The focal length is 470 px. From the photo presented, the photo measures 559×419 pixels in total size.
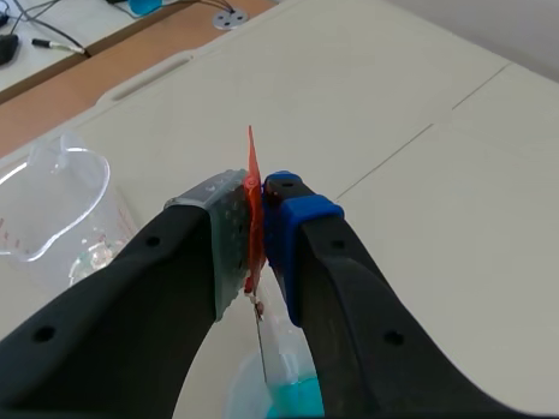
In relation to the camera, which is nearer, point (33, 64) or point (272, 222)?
point (272, 222)

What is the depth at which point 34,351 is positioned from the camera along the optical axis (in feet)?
0.208

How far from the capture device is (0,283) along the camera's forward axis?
0.390 meters

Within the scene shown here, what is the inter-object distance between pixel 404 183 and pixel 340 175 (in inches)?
2.12

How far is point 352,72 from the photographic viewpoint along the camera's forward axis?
18.71 inches

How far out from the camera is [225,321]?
13.45 inches

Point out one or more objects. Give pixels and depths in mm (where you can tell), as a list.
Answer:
- desk (23, 1): 1108 mm
- clear beaker (43, 208)
- blue solution (296, 399): 274 mm

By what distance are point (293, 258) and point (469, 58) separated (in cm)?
43.7

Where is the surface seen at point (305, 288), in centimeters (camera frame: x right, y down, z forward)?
(0.6, 1.6, 9.9)

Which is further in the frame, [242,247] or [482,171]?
[482,171]

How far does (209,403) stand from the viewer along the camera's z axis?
0.310 m

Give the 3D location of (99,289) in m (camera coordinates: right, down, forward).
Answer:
(-0.028, 0.013, 0.076)

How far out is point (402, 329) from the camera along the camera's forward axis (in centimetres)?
6.8

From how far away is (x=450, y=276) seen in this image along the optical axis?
33.3cm

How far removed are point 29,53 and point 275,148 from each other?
0.793 metres

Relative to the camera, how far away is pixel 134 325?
0.079m

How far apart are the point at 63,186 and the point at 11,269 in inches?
3.70
